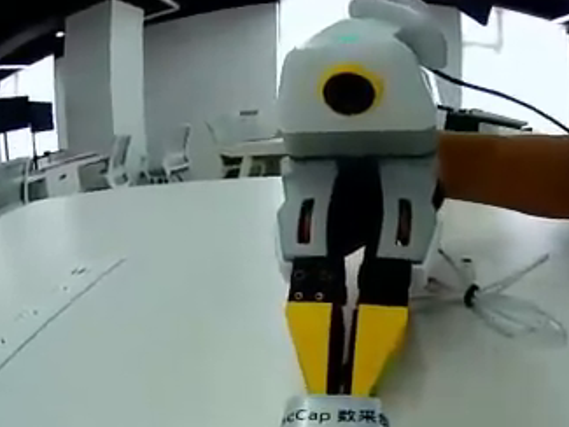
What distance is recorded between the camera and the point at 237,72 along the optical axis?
4.713 meters

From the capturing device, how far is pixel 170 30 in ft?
15.398

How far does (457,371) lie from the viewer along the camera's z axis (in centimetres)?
16.5

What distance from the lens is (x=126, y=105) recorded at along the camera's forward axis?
4.041 metres

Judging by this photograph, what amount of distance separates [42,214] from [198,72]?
4577 millimetres

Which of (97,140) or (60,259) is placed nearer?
(60,259)

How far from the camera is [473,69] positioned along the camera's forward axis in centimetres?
409.3

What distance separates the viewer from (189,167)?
15.381 ft

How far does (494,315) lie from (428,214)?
107mm

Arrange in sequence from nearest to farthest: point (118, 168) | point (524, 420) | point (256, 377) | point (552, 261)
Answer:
point (524, 420)
point (256, 377)
point (552, 261)
point (118, 168)

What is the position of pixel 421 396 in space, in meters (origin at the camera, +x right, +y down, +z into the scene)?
(0.065, 0.086, 0.152)

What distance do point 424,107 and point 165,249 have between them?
0.313 meters

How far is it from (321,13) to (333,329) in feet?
16.776

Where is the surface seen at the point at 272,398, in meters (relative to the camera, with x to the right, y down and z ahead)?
(-0.007, 0.087, 0.160)

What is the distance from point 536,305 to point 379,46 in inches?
8.49

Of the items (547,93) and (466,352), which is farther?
(547,93)

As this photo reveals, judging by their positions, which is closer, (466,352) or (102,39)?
(466,352)

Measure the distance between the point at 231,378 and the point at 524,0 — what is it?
17.482 feet

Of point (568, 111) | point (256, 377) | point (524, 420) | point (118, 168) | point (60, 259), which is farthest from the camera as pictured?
point (568, 111)

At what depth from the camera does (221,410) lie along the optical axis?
0.153 meters

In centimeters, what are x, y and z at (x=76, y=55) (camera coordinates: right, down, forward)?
(-251.6, -203.7, 367.9)

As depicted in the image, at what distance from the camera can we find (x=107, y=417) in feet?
0.483

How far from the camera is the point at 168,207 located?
575 millimetres
